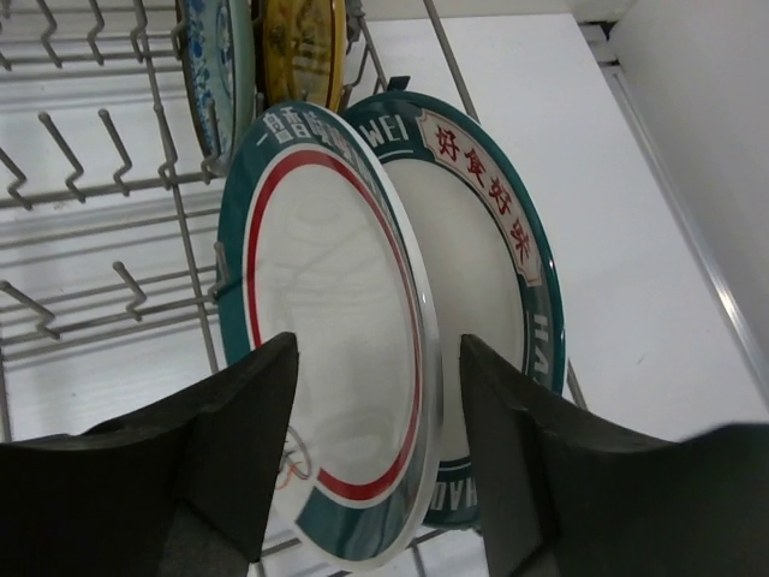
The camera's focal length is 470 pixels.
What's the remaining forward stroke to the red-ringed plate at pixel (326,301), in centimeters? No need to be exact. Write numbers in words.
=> five centimetres
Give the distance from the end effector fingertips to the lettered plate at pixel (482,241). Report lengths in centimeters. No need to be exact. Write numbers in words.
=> seven centimetres
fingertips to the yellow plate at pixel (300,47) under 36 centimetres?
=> yes
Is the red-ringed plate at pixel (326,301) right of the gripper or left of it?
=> left
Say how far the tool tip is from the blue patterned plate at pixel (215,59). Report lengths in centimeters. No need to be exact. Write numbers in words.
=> twenty-five centimetres
